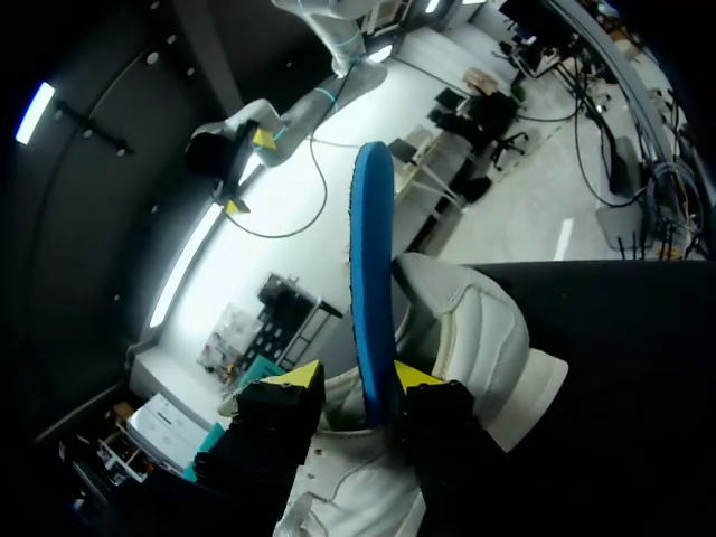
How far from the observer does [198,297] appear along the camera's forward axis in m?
2.805

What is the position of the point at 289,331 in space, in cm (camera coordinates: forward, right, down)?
(260.2, -80.4, 66.1)

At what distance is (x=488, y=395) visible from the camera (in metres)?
0.094

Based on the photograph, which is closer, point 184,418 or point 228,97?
point 228,97

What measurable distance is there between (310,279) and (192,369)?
2.424 metres

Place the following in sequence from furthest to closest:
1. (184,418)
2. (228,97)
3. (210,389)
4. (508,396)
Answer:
1. (210,389)
2. (184,418)
3. (228,97)
4. (508,396)

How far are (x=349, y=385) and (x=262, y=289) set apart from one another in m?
2.715

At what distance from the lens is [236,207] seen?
27.6 cm

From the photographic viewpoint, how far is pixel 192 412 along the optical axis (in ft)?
7.515

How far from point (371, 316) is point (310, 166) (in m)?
3.297

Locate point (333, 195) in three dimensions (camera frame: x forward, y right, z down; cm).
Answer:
(298.6, -32.6, -104.7)

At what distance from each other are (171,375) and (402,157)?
4.738m

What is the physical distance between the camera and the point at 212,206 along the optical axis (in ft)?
7.696

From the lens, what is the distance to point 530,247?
1191 millimetres

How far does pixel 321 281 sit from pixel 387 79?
11.961 ft

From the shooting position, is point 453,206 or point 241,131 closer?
point 241,131

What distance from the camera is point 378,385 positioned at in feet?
0.332

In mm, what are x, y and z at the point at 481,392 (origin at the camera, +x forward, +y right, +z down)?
(93, 59, 57)

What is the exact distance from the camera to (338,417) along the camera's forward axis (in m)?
0.120

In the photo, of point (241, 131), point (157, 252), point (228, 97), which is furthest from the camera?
point (157, 252)

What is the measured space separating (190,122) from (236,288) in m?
2.272

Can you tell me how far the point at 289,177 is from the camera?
2930 millimetres

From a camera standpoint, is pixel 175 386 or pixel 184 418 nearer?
pixel 184 418
